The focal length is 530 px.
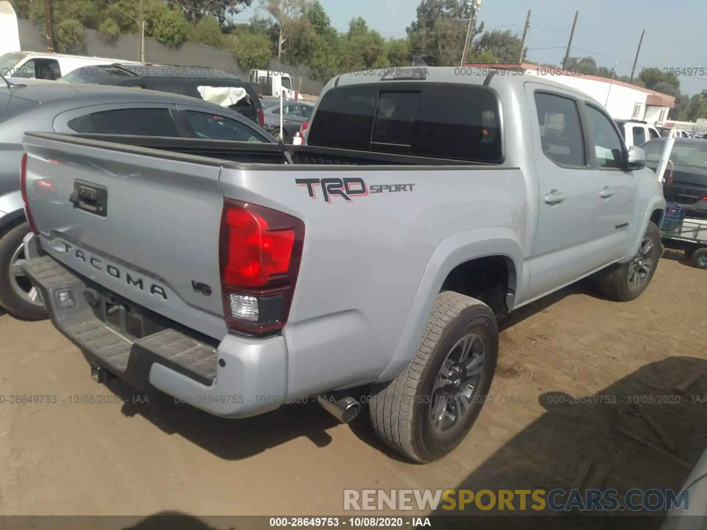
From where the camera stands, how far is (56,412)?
3043 millimetres

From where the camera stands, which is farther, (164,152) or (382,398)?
(382,398)

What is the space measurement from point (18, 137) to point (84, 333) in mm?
1888

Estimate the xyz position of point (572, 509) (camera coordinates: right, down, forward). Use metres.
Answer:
(1.10, 1.23, 2.67)

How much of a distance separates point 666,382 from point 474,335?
2132 millimetres

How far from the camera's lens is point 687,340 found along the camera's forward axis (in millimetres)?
4859

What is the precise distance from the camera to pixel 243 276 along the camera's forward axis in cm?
185

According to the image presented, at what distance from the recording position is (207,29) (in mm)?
40344

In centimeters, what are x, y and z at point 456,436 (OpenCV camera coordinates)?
(57, 94, 293)

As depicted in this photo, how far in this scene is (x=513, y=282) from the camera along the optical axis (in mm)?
3205

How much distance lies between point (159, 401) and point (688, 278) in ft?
21.9

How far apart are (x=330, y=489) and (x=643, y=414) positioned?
215 cm

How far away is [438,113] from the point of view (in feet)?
11.3

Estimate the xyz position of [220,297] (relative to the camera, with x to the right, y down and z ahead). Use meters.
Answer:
(-0.48, 0.12, 1.93)

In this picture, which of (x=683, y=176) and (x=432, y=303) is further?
(x=683, y=176)

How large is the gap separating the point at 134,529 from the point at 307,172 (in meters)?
1.72

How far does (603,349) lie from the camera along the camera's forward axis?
14.6 feet

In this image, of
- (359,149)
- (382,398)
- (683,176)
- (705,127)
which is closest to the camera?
(382,398)

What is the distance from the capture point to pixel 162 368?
6.84ft

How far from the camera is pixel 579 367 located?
4.10 m

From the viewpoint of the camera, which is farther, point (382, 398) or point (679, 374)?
point (679, 374)

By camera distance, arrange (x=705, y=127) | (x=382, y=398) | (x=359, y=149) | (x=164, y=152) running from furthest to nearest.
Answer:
(x=705, y=127) > (x=359, y=149) > (x=382, y=398) > (x=164, y=152)

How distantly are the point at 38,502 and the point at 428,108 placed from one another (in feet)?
9.98
